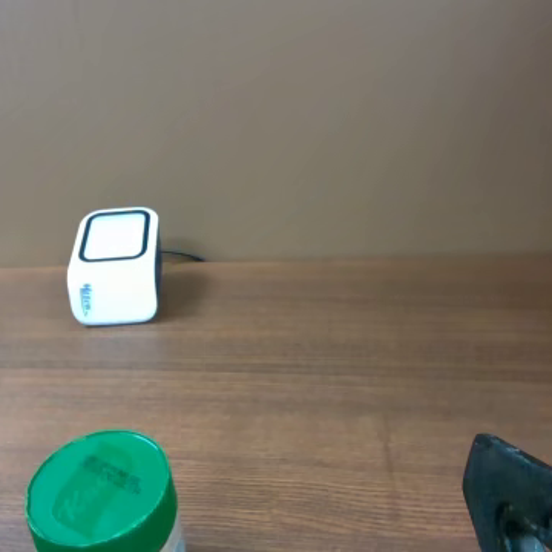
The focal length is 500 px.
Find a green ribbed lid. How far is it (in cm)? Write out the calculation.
Location: (101, 505)
Endpoints: (28, 491), (174, 491)
Size in pixels = 174 - 28 = 146 px
Actual size: about 6.5 cm
Distance = focal length * actual size / size in pixels = 500 * 6.5 / 146 = 22.3 cm
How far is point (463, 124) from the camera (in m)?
0.545
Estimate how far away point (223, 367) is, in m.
0.436
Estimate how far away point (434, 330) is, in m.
0.466
